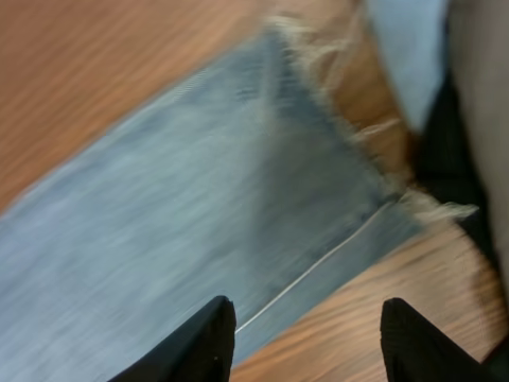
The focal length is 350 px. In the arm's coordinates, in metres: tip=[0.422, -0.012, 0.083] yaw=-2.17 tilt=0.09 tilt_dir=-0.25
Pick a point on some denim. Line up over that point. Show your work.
Denim: pixel (226, 200)
Spot straight below the gripper: (312, 199)
Error right in the image ≈ -0.045 m
Error up in the image ≈ -0.002 m
Image right, in the arm's axes = (cos(yaw), sin(yaw)) = (cos(-2.17), sin(-2.17)) = (-0.564, -0.826)
Image up, in the arm's axes = (-sin(yaw), cos(yaw)) = (0.826, -0.564)
Move = error right × image right + error up × image up = -0.045 × (-0.564, -0.826) + (-0.002) × (0.826, -0.564) = (0.024, 0.038) m
Goal = tip + move = (0.422, -0.012) + (0.024, 0.038) = (0.446, 0.026) m
Distance to move = √(0.024² + 0.038²) = 0.045 m
Lined up before the move (within 0.02 m)? 0.045 ≥ 0.02, so no
